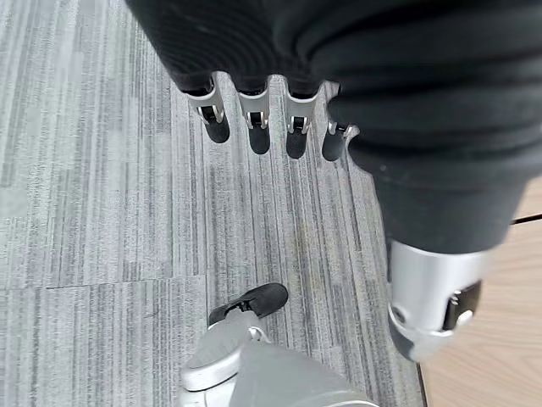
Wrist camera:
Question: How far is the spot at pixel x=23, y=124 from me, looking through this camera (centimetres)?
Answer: roughly 61.1 cm

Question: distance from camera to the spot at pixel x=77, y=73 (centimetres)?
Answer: roughly 66.6 cm

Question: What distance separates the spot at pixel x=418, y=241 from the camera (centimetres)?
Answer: roughly 7.1 cm

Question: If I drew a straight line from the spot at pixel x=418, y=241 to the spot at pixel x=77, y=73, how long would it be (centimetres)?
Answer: roughly 88.2 cm

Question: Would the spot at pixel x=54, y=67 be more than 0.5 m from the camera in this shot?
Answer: yes

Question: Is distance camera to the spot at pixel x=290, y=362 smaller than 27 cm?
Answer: yes

